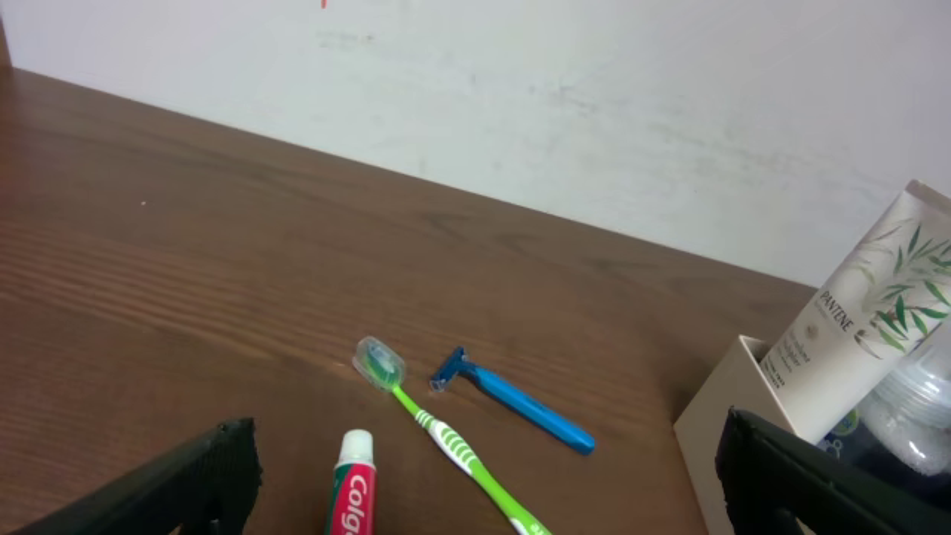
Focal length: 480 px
Q1. Seen from my wrist camera, is the red toothpaste tube at 354,470 above or below my line, and how far? Use millimeters. Count down as positive.
A1. 123

Q2. Please find the distance between the toothbrush at 378,363 and the gripper's fingertips. Use millimeters.
A2. 231

Q3. right of the claw: the blue razor handle? Reply YES or NO.
A3. YES

Q4. sideways offset the red toothpaste tube at 354,470 vs gripper
Use millimeters. Count right as positive.
A4. -62

Q5. left/right distance from the fingertips to the white tube at 880,305
Use millimeters. Use signs: + is right.
A5. 202

